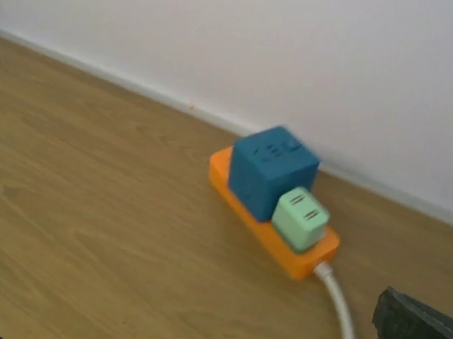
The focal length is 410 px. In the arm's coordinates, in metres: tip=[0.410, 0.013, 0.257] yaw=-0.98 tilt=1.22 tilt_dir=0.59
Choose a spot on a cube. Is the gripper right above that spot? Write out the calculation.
Cube: at (271, 162)
Spot straight below the gripper: below the image
Error right in the image: about 0.077 m
Error up in the image: about 0.212 m
Image right, in the arm's axes = (cos(yaw), sin(yaw)) = (cos(-0.98), sin(-0.98)) = (0.557, -0.830)
Image up, in the arm's axes = (-sin(yaw), cos(yaw)) = (0.830, 0.557)
Move = error right * image right + error up * image up = 0.077 * (0.557, -0.830) + 0.212 * (0.830, 0.557) = (0.219, 0.054) m
Target = tip + move = (0.410, 0.013) + (0.219, 0.054) = (0.629, 0.067) m
Length of the move = sqrt(0.219^2 + 0.054^2) = 0.226 m
Lined up (within 0.02 m)? 0.226 >= 0.02, so no
